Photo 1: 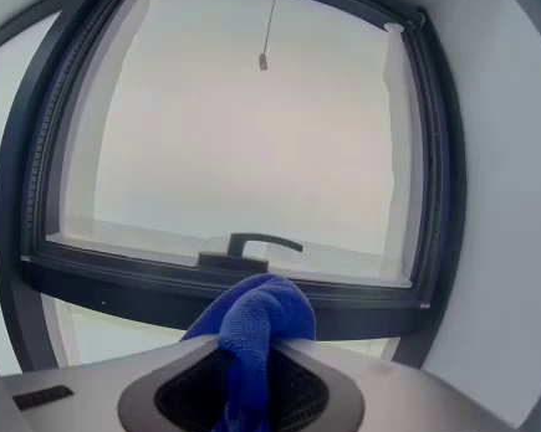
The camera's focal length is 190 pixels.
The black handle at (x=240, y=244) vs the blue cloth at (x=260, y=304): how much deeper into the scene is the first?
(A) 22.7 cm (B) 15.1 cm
A
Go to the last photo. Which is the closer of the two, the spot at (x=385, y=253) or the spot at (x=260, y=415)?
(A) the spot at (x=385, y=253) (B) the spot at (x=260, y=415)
B
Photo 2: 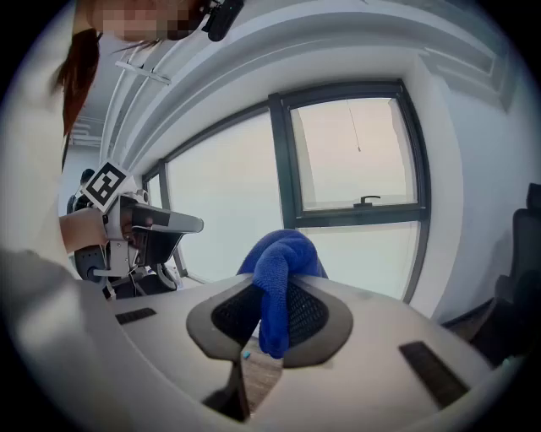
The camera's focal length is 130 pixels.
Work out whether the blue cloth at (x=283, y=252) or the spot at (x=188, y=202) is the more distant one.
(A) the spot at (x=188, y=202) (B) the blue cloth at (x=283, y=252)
A
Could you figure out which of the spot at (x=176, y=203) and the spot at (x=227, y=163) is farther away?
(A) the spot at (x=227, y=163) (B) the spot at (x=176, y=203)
B
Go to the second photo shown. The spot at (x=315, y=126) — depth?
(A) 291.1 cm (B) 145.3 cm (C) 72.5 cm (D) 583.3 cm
C
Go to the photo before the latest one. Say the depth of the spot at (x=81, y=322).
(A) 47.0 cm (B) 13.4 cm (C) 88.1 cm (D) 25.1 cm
D
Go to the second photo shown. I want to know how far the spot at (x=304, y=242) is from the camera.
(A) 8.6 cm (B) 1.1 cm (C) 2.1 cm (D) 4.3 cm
A
